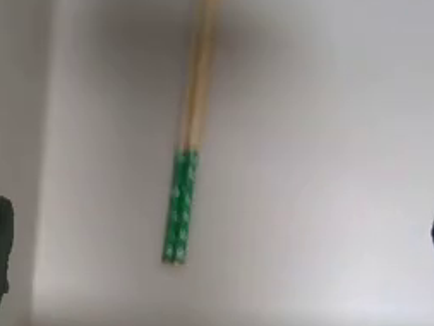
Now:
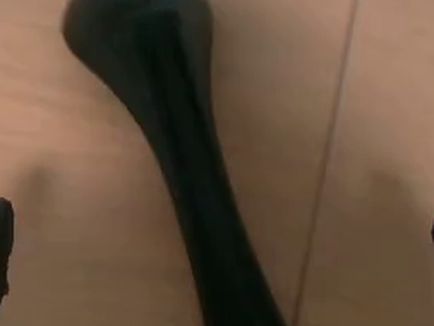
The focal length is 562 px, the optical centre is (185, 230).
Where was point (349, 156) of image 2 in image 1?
out of view
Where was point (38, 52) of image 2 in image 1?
out of view
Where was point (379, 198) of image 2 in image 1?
out of view
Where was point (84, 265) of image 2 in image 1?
out of view
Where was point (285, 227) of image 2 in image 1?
out of view
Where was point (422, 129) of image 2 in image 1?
out of view
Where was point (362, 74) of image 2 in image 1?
out of view
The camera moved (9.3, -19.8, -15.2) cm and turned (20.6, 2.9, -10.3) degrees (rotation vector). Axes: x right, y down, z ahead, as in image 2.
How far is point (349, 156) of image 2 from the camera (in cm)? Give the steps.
Same point in image 1: out of view, so can't triangulate
Estimated depth ~ 18.0 cm
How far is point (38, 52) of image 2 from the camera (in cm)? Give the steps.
Same point in image 1: out of view, so can't triangulate
Estimated depth ~ 17.5 cm
